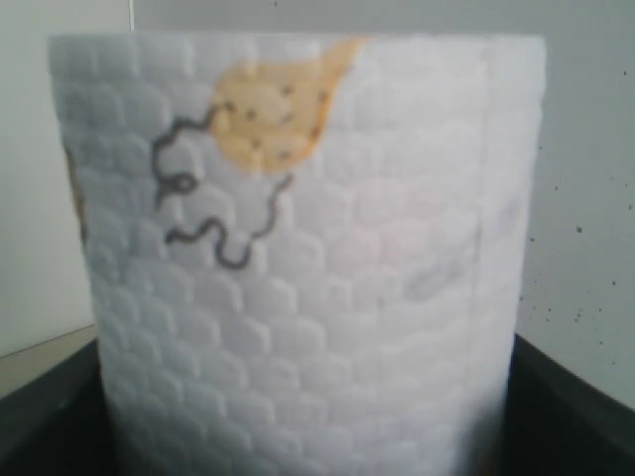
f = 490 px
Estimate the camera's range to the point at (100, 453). I'd estimate 0.081 metres.
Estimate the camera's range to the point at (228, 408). I'd estimate 0.066 metres.
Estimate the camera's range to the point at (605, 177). I'd estimate 0.317 metres.
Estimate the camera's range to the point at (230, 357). I'd estimate 0.064 metres.
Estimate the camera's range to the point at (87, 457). I'd estimate 0.078 metres.
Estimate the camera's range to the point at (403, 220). I'd estimate 0.060 metres.
